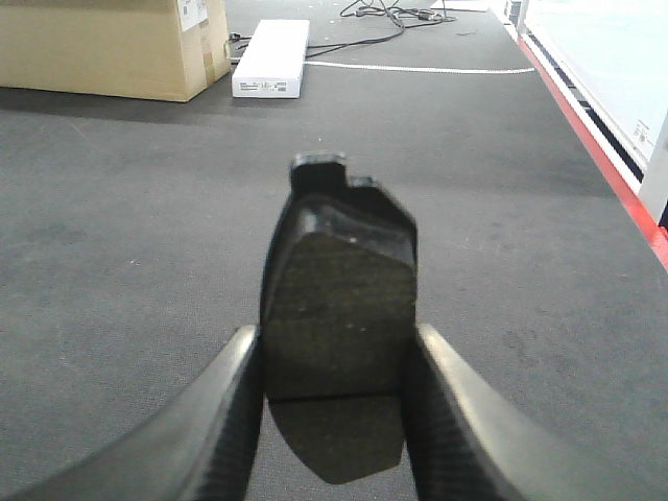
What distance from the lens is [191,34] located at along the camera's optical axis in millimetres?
1035

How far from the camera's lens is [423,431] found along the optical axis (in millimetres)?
103

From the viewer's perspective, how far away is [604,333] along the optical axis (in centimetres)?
50.6

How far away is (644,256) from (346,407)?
0.607m

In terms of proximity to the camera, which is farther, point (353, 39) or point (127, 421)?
point (353, 39)

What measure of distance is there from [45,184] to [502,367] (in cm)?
66.6

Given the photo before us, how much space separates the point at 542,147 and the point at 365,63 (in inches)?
23.47

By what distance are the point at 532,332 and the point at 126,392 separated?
37.7 centimetres

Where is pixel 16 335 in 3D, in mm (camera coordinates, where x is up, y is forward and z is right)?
(-97, 499, -303)

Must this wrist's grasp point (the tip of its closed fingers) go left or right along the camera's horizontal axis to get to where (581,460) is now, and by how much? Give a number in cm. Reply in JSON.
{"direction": "right", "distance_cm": 3.3}

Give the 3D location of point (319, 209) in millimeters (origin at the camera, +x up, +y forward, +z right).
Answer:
(5, 113, -3)

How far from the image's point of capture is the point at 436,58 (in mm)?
1377

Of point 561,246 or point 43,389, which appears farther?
point 561,246

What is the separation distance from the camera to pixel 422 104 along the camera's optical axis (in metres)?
1.066

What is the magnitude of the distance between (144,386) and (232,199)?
1.080 ft

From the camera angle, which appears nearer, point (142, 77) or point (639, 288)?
point (639, 288)

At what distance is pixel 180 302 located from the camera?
54.0 cm

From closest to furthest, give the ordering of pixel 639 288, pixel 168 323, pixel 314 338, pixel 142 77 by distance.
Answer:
pixel 314 338
pixel 168 323
pixel 639 288
pixel 142 77

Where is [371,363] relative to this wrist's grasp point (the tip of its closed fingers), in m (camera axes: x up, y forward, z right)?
(-0.001, 0.004, 0.009)

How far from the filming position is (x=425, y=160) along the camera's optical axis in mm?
844

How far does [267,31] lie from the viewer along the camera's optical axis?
1.375 meters

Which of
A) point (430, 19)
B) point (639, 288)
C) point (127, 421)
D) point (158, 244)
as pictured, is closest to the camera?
point (127, 421)

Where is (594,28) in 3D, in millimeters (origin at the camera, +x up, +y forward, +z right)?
(429, 1090, 544)

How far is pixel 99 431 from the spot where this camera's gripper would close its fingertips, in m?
0.366

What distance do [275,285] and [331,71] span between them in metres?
1.223

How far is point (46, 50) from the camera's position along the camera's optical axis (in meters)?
1.054

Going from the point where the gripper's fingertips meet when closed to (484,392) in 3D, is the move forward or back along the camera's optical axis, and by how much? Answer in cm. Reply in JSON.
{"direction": "back", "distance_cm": 3.3}
